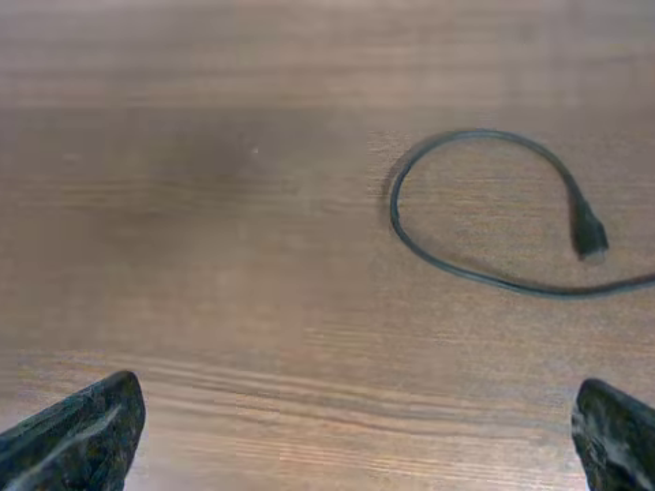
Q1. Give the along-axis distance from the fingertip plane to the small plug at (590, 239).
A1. ~24.6 cm.

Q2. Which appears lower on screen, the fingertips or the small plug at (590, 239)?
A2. The fingertips.

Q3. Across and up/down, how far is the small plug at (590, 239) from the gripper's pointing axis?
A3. Right 17.6 cm, then down 7.0 cm.

